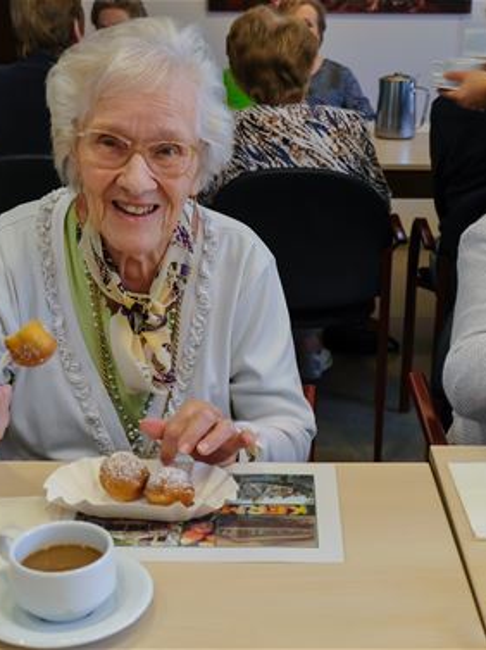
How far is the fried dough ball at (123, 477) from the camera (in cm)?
119.6
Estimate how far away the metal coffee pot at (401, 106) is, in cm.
356.1
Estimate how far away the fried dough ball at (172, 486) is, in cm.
118.7
